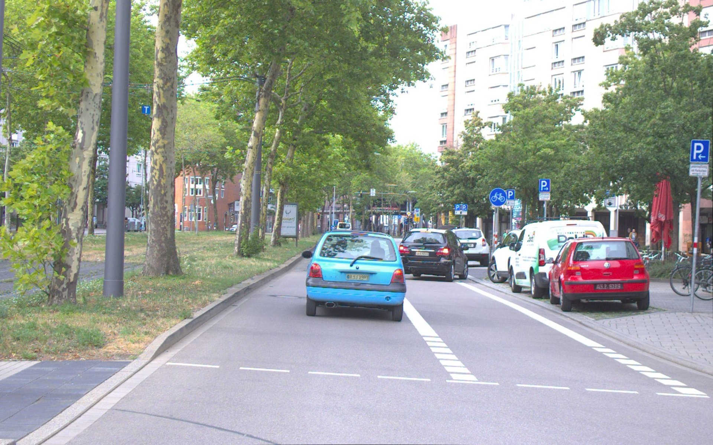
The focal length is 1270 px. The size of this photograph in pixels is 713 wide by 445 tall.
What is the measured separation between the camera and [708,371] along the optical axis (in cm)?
1559

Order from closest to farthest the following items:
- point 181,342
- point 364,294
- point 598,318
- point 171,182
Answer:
point 181,342 < point 364,294 < point 598,318 < point 171,182

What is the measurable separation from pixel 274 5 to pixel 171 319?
2482 centimetres

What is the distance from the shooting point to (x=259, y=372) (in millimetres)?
12907

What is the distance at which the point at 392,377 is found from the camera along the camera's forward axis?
13.2m

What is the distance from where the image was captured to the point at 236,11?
40568 millimetres

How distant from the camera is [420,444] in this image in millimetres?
9275

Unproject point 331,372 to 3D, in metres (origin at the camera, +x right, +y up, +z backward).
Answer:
(-0.24, -1.60, -13.30)

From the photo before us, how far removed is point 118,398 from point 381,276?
9.19 m

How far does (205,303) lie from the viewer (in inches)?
780

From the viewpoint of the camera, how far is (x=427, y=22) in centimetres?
4496

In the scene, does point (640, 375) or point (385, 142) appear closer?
point (640, 375)

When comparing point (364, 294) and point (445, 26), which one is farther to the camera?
point (445, 26)

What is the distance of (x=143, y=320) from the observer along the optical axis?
1624 centimetres

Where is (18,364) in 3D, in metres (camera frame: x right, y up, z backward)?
(-3.38, -1.47, -12.80)

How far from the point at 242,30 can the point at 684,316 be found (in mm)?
23117

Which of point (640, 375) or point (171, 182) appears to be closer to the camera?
point (640, 375)

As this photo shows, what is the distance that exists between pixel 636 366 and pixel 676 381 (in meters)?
1.36

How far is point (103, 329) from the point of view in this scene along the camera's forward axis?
14.6m

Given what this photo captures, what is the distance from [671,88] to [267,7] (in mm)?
14267

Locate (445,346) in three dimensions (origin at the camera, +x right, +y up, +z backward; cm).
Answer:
(120, -169, -1682)

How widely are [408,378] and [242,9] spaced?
94.7 feet

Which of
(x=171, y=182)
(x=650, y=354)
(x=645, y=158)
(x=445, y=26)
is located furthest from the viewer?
(x=445, y=26)
